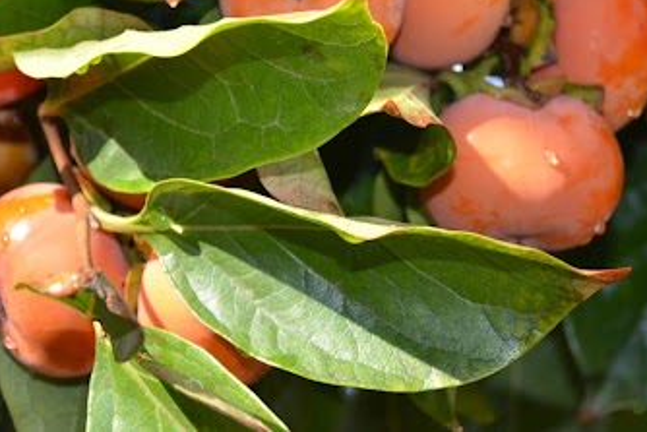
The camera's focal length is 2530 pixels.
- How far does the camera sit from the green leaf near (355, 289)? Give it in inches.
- Relative to the camera, the green leaf near (355, 289) sits at a depth of 34.0 in.
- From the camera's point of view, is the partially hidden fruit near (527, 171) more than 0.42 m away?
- Yes
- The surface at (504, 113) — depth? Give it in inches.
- The surface at (504, 113) has a depth from the camera of 37.3 in.
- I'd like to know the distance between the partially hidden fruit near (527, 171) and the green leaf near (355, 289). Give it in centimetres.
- Straight-line distance, the partially hidden fruit near (527, 171) to the green leaf near (355, 289): 9.9 cm.
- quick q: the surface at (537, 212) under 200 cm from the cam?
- Yes
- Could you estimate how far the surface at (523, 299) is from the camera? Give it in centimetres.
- The estimated depth of the surface at (523, 299) from the camera is 84.5 cm.
